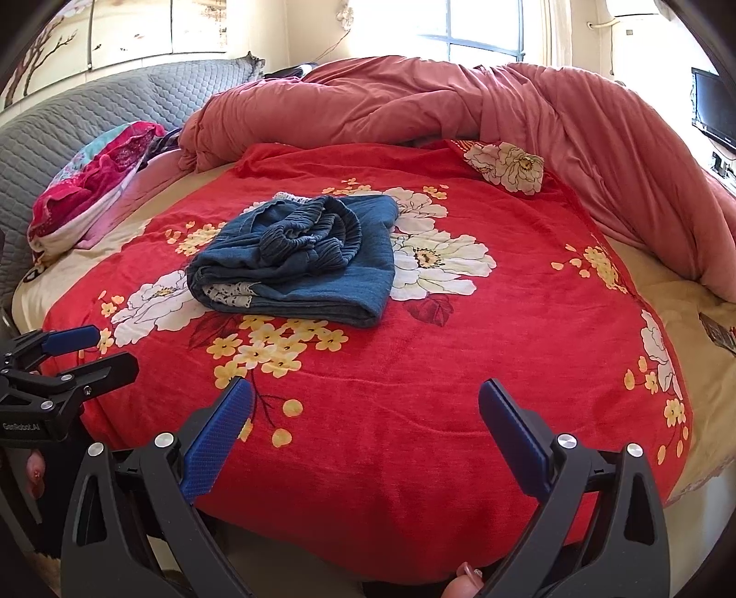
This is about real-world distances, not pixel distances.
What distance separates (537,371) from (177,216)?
57.2cm

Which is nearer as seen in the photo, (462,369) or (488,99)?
(462,369)

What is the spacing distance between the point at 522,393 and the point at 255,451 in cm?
17.8

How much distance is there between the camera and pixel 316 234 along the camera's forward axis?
0.862ft

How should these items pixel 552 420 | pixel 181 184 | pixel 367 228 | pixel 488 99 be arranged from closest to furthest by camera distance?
pixel 552 420 → pixel 367 228 → pixel 488 99 → pixel 181 184

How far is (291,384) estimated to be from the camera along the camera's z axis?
0.593ft

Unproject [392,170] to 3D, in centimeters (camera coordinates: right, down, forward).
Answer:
(5.3, -26.6, 52.3)

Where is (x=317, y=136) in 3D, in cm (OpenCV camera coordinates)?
(-11.5, -39.7, 58.5)

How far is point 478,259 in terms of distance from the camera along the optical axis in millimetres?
299

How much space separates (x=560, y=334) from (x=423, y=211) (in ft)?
0.860

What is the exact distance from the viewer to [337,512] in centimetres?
12.8

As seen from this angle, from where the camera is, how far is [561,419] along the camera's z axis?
14.5 centimetres

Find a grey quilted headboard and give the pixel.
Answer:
[115, 106]

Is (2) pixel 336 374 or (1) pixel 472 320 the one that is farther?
(1) pixel 472 320

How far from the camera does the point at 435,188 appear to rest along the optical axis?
457mm

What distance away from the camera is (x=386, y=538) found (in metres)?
0.121

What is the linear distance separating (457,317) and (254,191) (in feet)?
1.557

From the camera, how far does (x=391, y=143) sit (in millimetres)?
565
